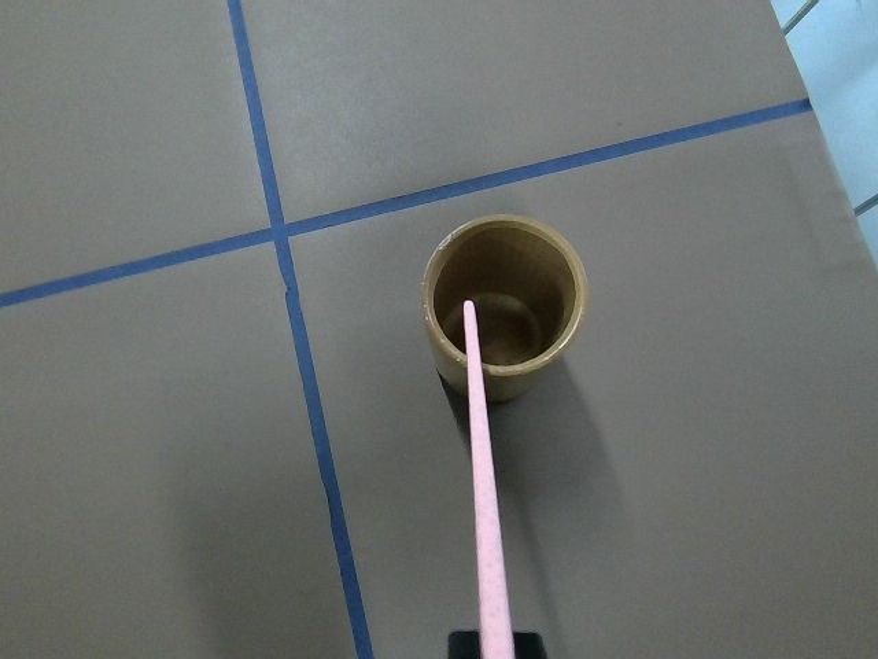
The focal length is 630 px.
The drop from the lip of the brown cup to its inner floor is 12.3 centimeters.
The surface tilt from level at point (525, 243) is 88°.
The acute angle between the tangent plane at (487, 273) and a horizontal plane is 88°.
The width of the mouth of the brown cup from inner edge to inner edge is 7.5 centimeters.
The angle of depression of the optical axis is 79°.
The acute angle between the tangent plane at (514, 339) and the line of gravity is 83°.
